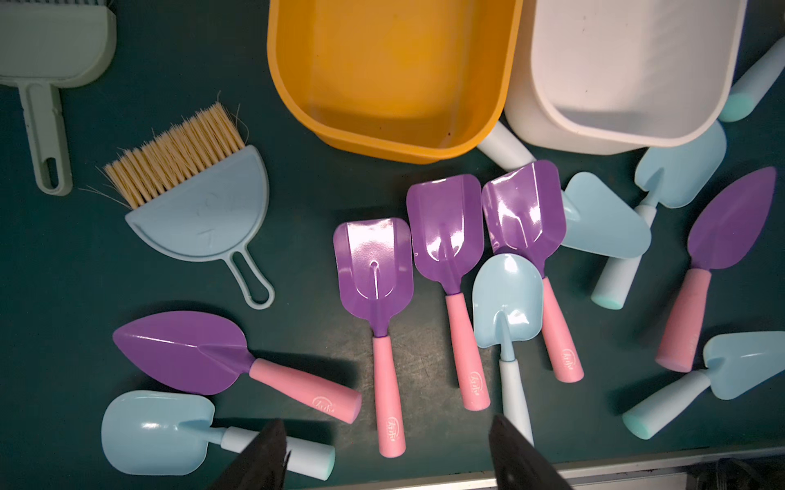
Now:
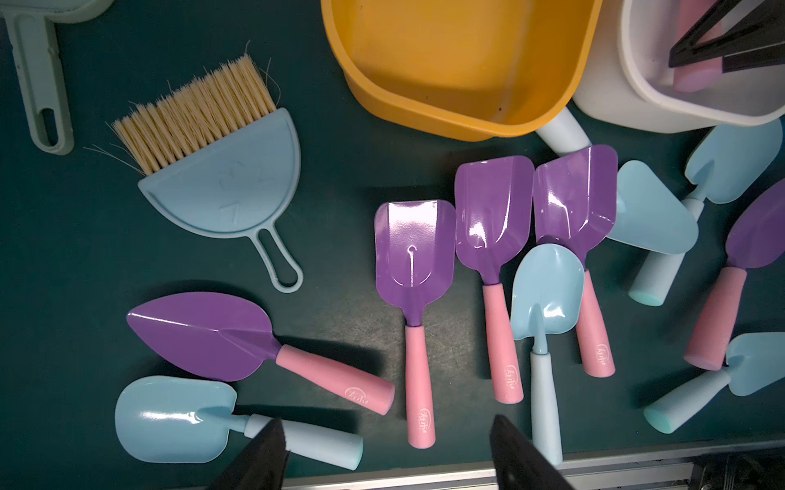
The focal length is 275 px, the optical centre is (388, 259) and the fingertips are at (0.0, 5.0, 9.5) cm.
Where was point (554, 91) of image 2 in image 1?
[484, 116]
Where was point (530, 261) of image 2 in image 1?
[487, 271]
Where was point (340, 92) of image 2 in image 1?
[302, 128]
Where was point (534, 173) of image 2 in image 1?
[482, 189]
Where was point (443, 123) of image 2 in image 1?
[390, 152]
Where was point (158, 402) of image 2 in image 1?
[141, 416]
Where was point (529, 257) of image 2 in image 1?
[485, 267]
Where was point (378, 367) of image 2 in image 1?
[350, 378]
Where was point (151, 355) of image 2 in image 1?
[135, 371]
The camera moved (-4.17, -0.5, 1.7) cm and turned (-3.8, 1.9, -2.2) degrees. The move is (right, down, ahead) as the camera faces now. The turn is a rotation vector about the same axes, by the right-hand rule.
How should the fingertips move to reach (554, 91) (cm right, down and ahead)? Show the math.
Same point in image 1: (484, 116)
Lens distortion: small
Corrected for the turn = (484, 116) rotated by (3.8, -1.9, 2.2) degrees = (483, 98)
Disparity in x = 483 - 554 = -71 px
Pixels from centre = 483 - 388 = 95 px
Depth = (focal length * move right - pixels from centre * move ahead) / disparity = (275 * (-4.17) - 95 * 1.7) / (-71) = (-1146.75 - 161.5) / (-71) = -1308.25 / (-71) = 18.4 cm
Right of the camera ~ 11.1 cm
Down from the camera ~ -10.6 cm
From the fingertips = (right, down, depth) - fingertips = (11.1, -10.6, 18.4) - (0.0, 5.0, 9.5) = (11.1, -15.6, 8.9) cm
Would closing now pinch that exact spot? no
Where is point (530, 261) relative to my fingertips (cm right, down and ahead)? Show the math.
Same point in image 1: (487, 271)
Lens distortion: small
Corrected for the turn = (487, 271) rotated by (3.8, -1.9, 2.2) degrees = (477, 256)
Disparity in x = 477 - 530 = -53 px
Pixels from centre = 477 - 388 = 89 px
Depth = (focal length * move right - pixels from centre * move ahead) / disparity = (275 * (-4.17) - 89 * 1.7) / (-53) = (-1146.75 - 151.3) / (-53) = -1298.05 / (-53) = 24.5 cm
Right of the camera = (x - centre x) * depth / focal length = (530 - 388) * 24.5 / 275 = 12.7 cm
Down from the camera = (y - centre y) * depth / focal length = (261 - 259) * 24.5 / 275 = 0.2 cm
From the fingertips = (right, down, depth) - fingertips = (12.7, 0.2, 24.5) - (0.0, 5.0, 9.5) = (12.7, -4.8, 15.0) cm
Would closing now pinch that exact spot? no
